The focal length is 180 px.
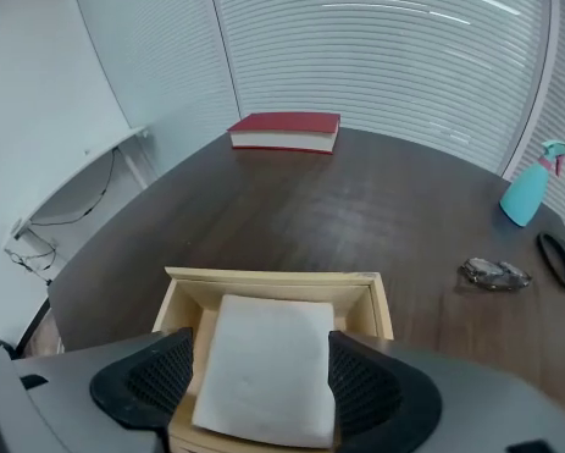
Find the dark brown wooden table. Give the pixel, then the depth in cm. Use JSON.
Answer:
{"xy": [354, 215], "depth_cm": 28.1}

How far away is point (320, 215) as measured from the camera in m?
0.283

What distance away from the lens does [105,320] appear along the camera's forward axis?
0.169m

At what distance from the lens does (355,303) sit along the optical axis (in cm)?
14.8

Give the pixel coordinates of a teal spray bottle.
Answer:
(530, 186)

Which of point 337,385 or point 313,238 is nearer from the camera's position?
point 337,385

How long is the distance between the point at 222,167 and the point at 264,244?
10.25 inches

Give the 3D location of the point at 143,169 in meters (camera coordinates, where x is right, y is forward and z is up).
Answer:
(-1.188, 1.317, 0.525)

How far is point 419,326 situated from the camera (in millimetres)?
163

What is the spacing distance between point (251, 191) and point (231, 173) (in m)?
0.090

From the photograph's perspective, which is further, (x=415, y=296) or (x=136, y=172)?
(x=136, y=172)

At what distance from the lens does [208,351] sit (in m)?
0.151

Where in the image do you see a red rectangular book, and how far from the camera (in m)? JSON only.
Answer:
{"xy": [287, 131], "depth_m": 0.423}

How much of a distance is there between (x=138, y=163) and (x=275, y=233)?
64.80 inches

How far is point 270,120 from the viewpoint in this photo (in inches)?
19.10

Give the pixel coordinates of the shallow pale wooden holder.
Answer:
(275, 280)

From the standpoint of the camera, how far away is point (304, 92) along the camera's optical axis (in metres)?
0.601

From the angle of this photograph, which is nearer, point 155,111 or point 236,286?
point 236,286

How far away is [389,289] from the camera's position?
0.196m

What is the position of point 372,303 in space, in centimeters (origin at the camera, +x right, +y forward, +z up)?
(6.5, 12.0, -5.3)
